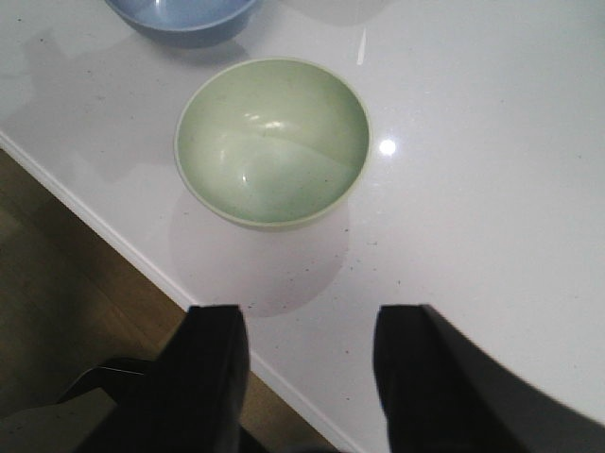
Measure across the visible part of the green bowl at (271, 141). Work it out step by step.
True size ≈ 12.7 cm
Edges: (175, 142), (368, 142)
Apparent size = 368 - 175 = 193 px
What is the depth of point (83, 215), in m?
0.360
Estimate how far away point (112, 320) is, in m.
1.224
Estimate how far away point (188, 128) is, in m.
0.318
